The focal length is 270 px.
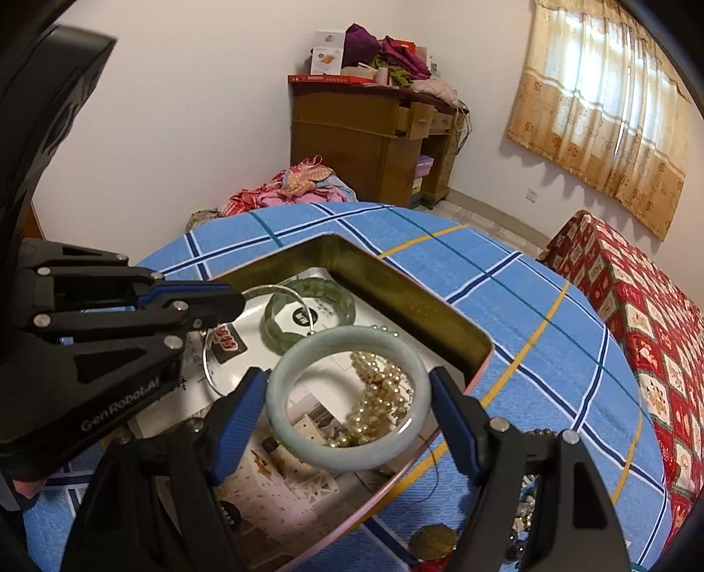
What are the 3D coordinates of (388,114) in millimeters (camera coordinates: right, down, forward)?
(176, -728, 864)

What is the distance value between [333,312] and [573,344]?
23.0 cm

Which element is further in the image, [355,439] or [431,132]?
[431,132]

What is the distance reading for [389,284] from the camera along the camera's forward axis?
186 millimetres

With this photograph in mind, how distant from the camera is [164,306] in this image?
9.7cm

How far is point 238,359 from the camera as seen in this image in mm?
164

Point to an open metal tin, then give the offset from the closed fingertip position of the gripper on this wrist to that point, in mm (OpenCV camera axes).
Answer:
(409, 299), offset (43, -37, 49)

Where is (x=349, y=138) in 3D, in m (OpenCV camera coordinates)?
(0.026, -0.700, 1.022)

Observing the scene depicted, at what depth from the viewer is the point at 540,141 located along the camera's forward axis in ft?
4.000

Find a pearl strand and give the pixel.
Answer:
[378,409]

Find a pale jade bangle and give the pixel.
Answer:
(347,458)

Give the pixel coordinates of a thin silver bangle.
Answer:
(211, 379)

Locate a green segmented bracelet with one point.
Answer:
[308, 291]

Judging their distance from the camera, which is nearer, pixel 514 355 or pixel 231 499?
pixel 231 499

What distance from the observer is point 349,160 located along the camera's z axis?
108.5 cm

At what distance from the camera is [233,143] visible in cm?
96.6

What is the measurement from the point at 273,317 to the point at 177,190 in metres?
1.044

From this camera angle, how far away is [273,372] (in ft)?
0.388

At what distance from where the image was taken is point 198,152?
85.9 cm

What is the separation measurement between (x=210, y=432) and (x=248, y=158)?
128.6cm

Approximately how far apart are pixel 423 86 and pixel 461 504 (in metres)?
1.572

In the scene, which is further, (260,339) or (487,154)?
(487,154)
